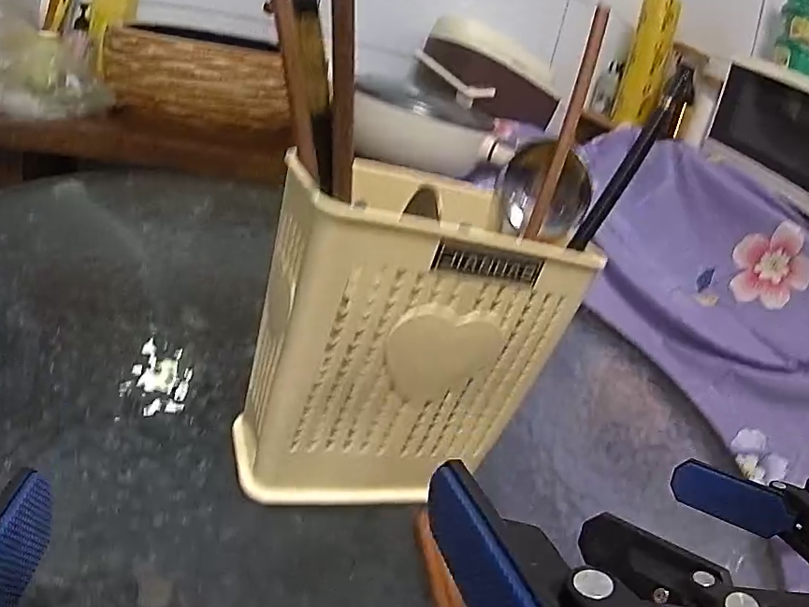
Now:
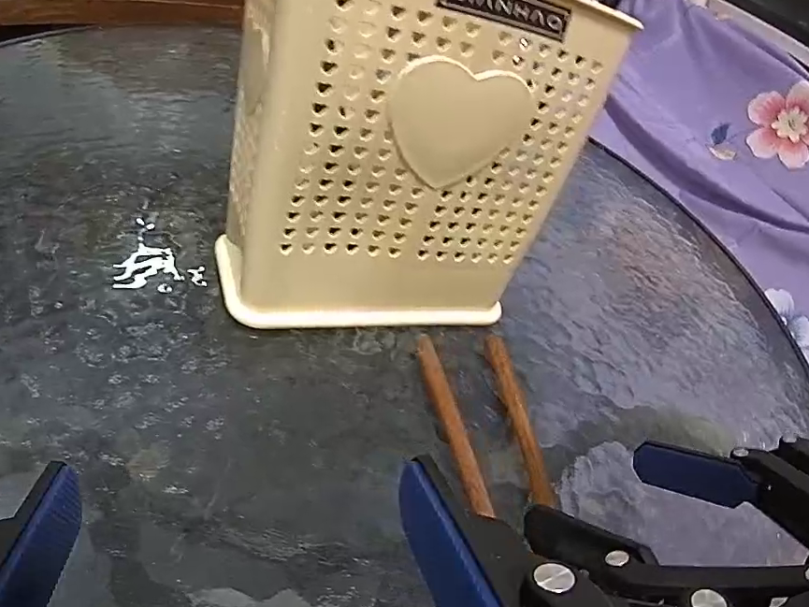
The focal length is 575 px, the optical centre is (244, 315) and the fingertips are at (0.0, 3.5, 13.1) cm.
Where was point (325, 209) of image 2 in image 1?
[328, 417]
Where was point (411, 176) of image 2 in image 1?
[399, 394]
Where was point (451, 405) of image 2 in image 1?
[422, 569]
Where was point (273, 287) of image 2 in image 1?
[281, 473]
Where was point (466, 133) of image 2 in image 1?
[445, 363]
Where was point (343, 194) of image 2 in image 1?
[343, 406]
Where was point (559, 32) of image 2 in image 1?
[532, 279]
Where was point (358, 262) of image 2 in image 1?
[351, 456]
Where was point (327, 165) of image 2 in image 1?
[332, 386]
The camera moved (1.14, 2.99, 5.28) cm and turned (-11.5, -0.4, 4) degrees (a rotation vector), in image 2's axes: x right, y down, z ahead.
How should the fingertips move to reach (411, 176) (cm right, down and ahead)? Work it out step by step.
Same point in image 1: (399, 394)
Lens distortion: too large to triangulate
Depth by eye ≈ 19.4 cm
Right of the camera ≈ 5.9 cm
Down from the camera ≈ -4.9 cm
From the fingertips = (right, down, depth) - fingertips = (5.9, -4.9, 19.4) - (0.0, 3.5, 13.1) = (5.9, -8.4, 6.3) cm
Is that point where the fingertips would close? no
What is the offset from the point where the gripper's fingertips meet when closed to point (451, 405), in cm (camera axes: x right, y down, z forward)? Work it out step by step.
Same point in image 1: (422, 569)
Lens distortion: too large to triangulate
Depth by eye ≈ 21.2 cm
Right of the camera ≈ 8.1 cm
Down from the camera ≈ 3.5 cm
From the fingertips = (right, down, depth) - fingertips = (8.1, 3.5, 21.2) - (0.0, 3.5, 13.1) = (8.1, 0.0, 8.1) cm
Is that point where the fingertips would close? no
